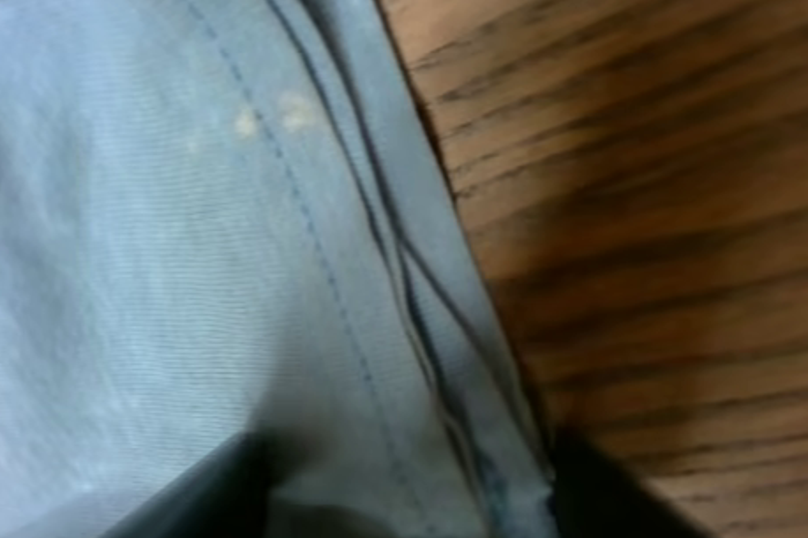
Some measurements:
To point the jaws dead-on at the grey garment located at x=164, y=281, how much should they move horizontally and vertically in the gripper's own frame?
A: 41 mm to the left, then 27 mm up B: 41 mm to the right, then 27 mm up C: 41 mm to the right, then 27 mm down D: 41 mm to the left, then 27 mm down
A
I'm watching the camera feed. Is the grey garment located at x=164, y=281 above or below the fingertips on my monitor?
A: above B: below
A
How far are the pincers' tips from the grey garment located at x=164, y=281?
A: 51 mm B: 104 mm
A
